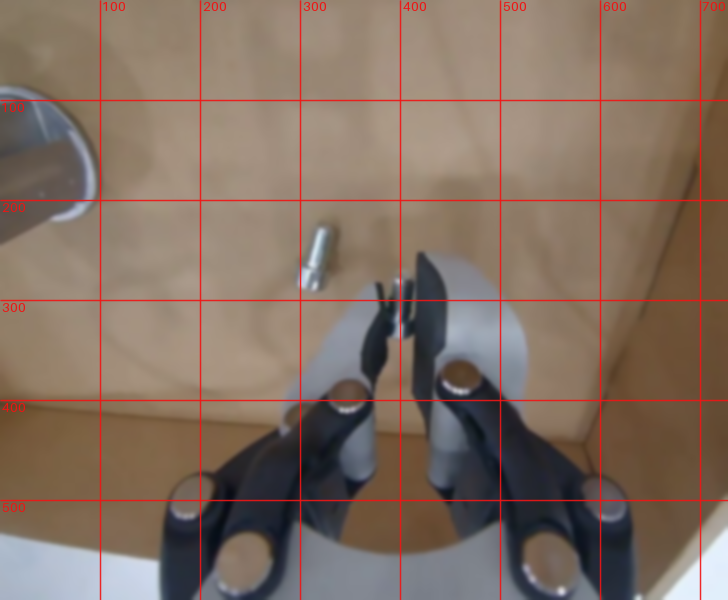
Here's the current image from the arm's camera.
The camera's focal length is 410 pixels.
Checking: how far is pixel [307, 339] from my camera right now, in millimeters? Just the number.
178

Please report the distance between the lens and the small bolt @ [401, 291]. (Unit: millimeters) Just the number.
121

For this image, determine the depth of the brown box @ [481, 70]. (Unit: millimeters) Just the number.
111

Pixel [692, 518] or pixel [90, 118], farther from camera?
pixel [90, 118]

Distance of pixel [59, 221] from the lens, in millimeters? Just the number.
164

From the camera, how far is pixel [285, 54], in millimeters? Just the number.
118

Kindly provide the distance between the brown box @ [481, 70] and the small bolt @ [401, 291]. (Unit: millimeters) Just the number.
70

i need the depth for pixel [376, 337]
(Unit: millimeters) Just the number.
111

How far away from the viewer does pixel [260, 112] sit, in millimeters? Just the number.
129

